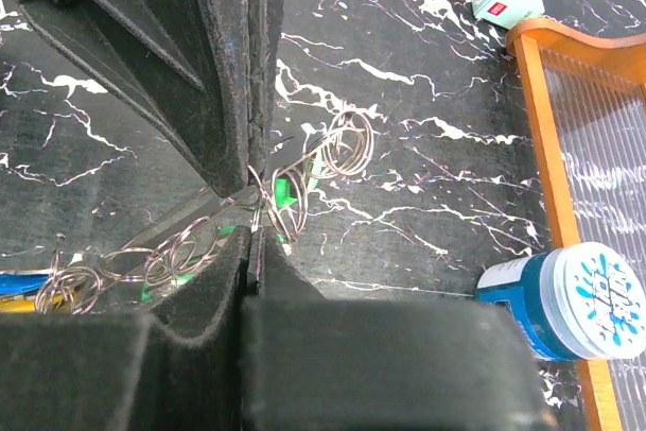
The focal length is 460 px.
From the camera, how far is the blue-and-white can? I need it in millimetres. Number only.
245
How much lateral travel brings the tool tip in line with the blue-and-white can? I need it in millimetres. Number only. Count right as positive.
167
